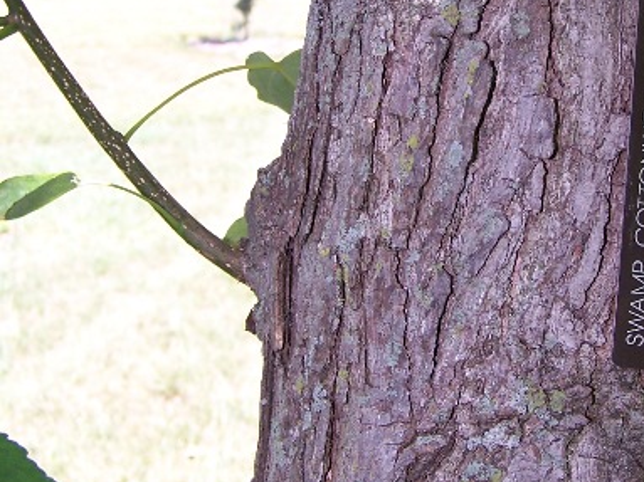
(1) Measure the width of the leaf stem at [180, 93] from the image. In m, please. Digits only.
Solution: 0.002
